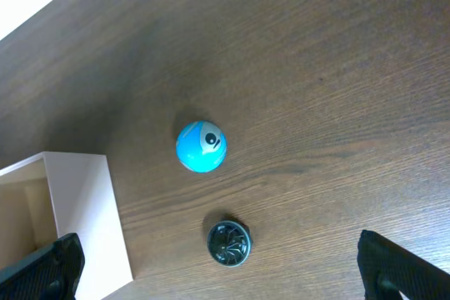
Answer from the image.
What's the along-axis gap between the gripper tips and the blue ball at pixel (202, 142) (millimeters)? In the gripper's forward direction, the gap from the tips to the blue ball at pixel (202, 142) measures 201 millimetres.
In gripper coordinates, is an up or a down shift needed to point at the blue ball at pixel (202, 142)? To aim directly at the blue ball at pixel (202, 142), the end effector must shift, in its own frame, down.
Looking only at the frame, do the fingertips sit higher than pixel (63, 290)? Yes.
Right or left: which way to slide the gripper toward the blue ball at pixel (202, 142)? To center on the blue ball at pixel (202, 142), the arm must translate left.
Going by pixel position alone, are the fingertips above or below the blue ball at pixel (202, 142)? In the image, the fingertips are below the blue ball at pixel (202, 142).
